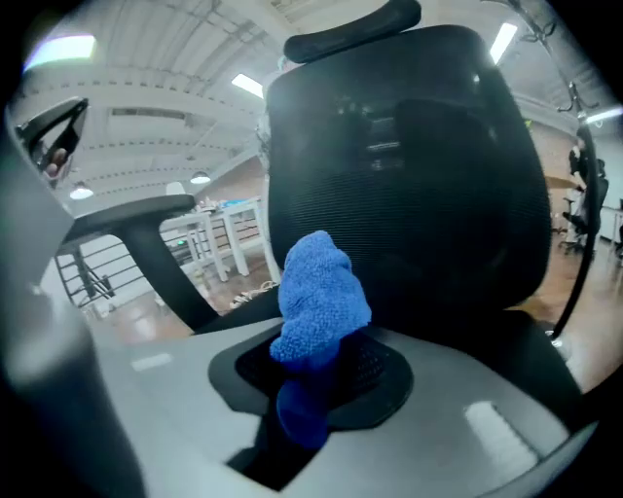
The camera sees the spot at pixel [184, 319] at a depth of 7 inches.
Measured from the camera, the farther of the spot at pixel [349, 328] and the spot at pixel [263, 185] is the spot at pixel [263, 185].
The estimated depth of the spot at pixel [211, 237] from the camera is 49 inches.
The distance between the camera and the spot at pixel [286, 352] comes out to 3 inches.
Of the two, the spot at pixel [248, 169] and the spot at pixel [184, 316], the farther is the spot at pixel [248, 169].
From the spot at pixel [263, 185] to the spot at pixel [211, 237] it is 100 inches.
